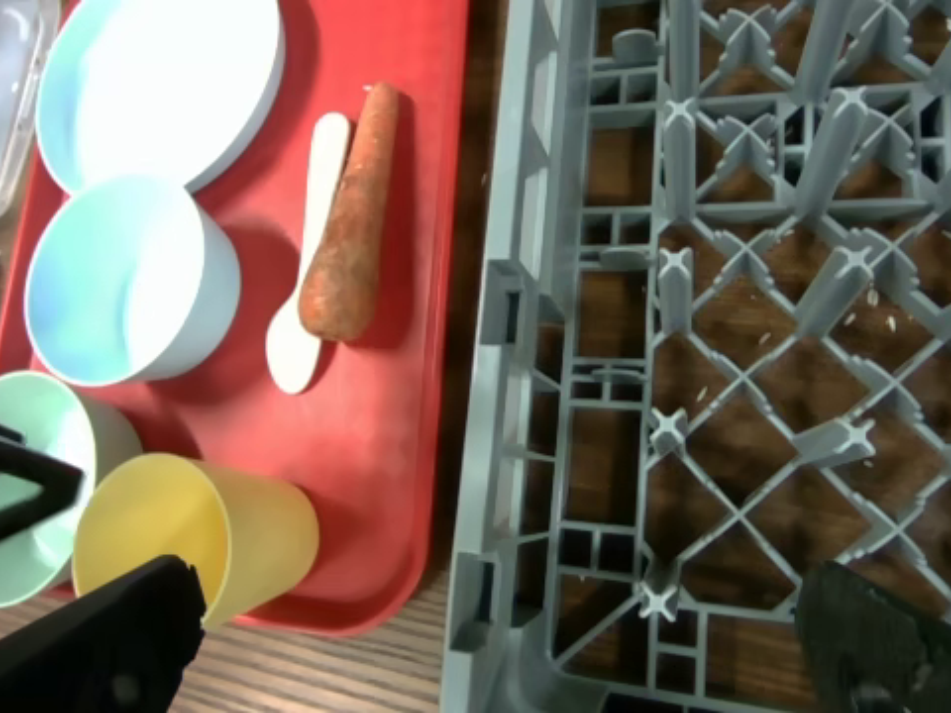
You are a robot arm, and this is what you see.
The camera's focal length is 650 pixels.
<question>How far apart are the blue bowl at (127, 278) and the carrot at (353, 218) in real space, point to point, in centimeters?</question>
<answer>about 16.6 cm</answer>
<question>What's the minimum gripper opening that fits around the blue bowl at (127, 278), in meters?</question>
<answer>about 0.117 m</answer>
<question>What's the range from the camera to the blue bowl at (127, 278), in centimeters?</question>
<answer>about 38.3 cm</answer>
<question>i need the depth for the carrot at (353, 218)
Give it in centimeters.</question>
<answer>about 31.7 cm</answer>
